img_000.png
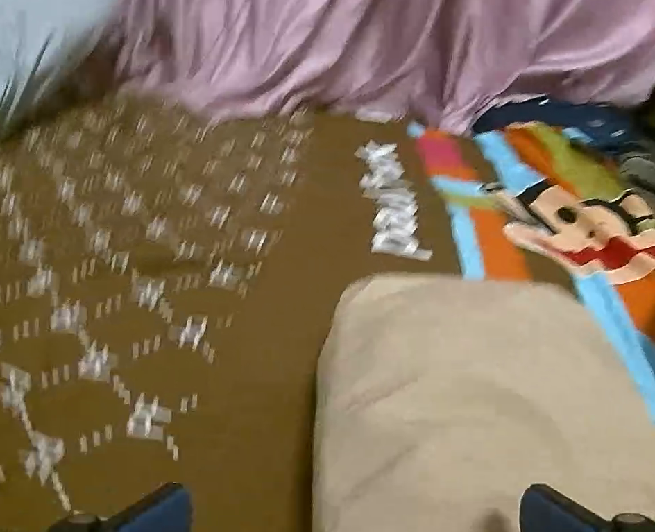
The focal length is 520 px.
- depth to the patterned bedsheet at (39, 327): 378 mm
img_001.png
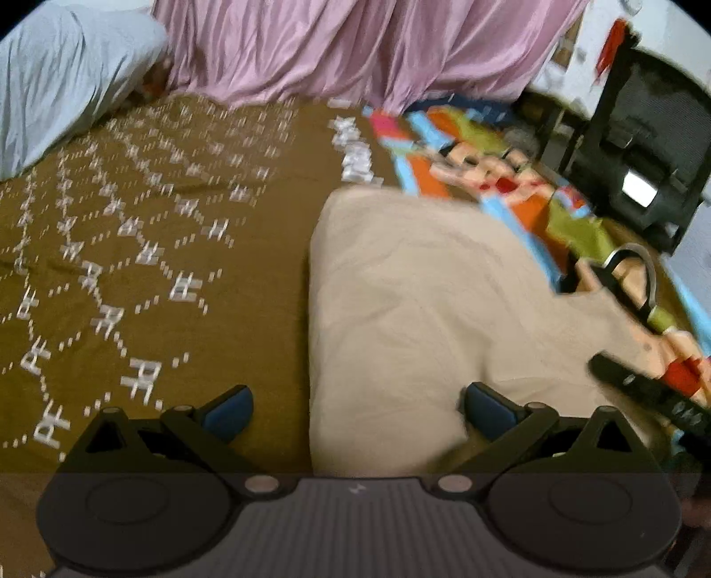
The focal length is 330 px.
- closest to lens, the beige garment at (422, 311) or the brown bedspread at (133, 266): The beige garment
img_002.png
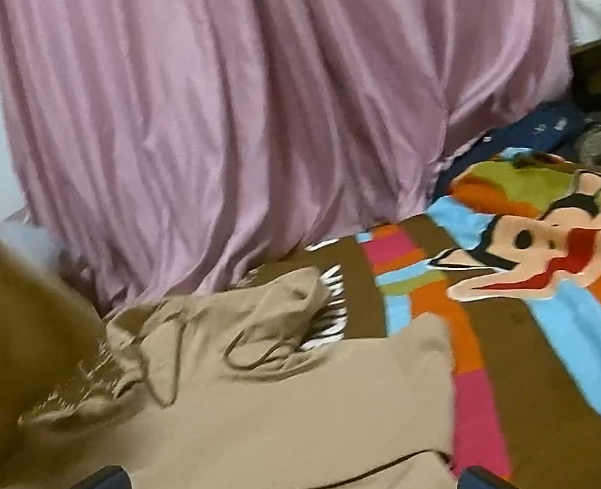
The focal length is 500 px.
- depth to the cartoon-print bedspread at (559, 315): 441 mm
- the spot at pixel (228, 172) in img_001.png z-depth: 453 mm
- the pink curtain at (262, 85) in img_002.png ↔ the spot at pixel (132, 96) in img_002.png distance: 309 mm
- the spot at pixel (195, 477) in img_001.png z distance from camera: 57 mm
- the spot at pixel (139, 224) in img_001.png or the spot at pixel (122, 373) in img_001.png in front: The spot at pixel (122, 373) in img_001.png
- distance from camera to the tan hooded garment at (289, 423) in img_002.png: 413 mm
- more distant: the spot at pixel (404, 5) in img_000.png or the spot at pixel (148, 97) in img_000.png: The spot at pixel (404, 5) in img_000.png
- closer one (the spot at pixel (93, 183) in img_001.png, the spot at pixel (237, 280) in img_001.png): The spot at pixel (237, 280) in img_001.png
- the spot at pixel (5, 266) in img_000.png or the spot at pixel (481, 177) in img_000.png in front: The spot at pixel (5, 266) in img_000.png
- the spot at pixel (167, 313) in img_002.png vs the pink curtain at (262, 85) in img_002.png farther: The pink curtain at (262, 85) in img_002.png
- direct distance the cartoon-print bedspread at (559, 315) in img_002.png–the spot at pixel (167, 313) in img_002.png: 478 mm
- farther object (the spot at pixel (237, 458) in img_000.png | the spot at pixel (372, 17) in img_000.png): The spot at pixel (372, 17) in img_000.png
